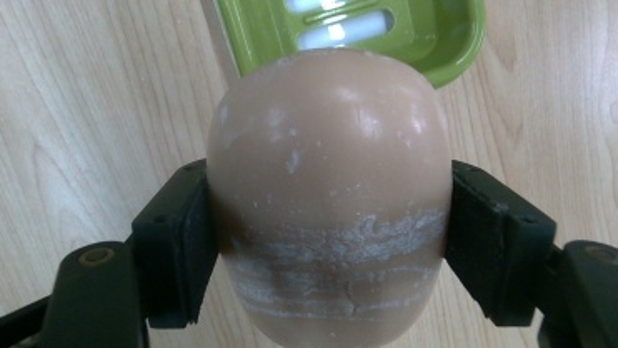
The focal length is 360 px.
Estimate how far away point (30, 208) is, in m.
0.165
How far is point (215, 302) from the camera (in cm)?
18.2
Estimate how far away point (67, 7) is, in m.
0.146
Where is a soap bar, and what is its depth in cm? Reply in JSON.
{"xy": [330, 182], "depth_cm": 6.4}
